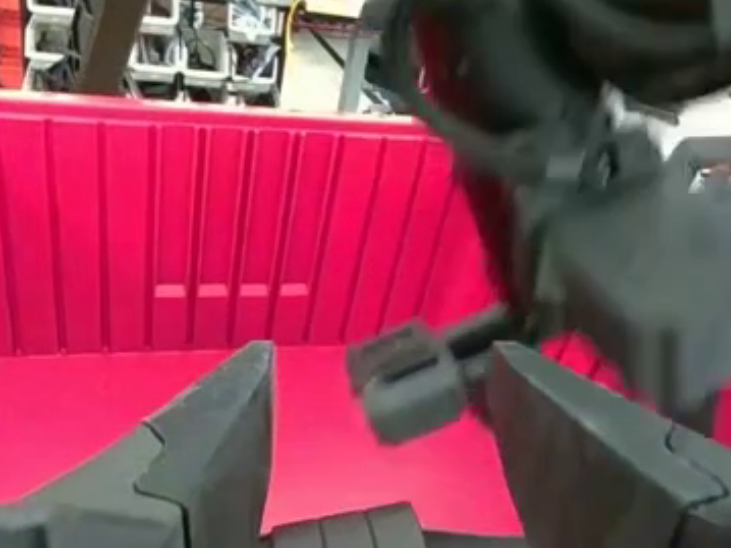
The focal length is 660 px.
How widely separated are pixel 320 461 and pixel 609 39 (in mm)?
353

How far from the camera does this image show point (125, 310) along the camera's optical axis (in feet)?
1.560

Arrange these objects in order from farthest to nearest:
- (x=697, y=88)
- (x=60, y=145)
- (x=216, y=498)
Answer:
(x=60, y=145) > (x=697, y=88) > (x=216, y=498)

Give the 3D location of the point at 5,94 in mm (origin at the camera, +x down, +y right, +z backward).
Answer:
(-110, -221, -385)

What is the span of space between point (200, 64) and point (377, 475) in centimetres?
198.4

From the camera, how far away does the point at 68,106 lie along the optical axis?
0.391m

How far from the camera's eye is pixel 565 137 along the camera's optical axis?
18.8 cm

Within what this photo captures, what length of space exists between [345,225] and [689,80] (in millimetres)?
345

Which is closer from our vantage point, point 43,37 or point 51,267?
point 51,267

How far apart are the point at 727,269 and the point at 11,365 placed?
0.458 m

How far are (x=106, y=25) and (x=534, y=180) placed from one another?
0.401 m

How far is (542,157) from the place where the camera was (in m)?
0.191

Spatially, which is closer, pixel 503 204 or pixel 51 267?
pixel 503 204

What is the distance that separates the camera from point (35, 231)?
0.423m

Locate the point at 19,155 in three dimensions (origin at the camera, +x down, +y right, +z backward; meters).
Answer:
(-0.074, -0.217, -0.395)

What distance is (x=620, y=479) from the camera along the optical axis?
7.0cm

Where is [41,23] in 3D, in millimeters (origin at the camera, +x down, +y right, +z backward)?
(-772, -998, -1934)

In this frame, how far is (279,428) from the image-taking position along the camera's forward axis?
1.524 feet

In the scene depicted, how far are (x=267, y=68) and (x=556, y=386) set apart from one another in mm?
2229

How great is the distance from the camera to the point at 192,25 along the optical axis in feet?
6.805

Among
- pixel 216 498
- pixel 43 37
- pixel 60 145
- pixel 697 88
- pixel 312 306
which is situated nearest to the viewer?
pixel 216 498

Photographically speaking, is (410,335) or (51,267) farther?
(51,267)

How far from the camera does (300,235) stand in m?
0.482
